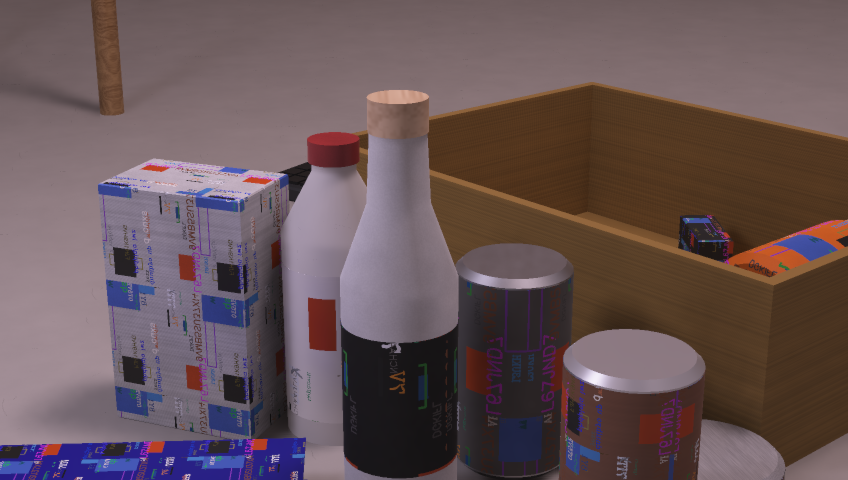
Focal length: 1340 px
the bottle at pixel (399, 310) z-depth - 65 centimeters.
the bottle at pixel (399, 310) ↔ the can at pixel (512, 358) distance - 10 centimeters.
the box at pixel (196, 295) distance to camera - 78 centimeters.
range to the can at pixel (512, 358) - 73 centimeters.
Euclidean distance the box at pixel (196, 295) to pixel (769, 101) - 103 centimeters.
pixel (412, 381) z distance from camera - 66 centimeters.
distance camera to pixel (744, 371) - 74 centimeters.
larger camera distance pixel (769, 101) or pixel (791, 341) - Pixel (769, 101).
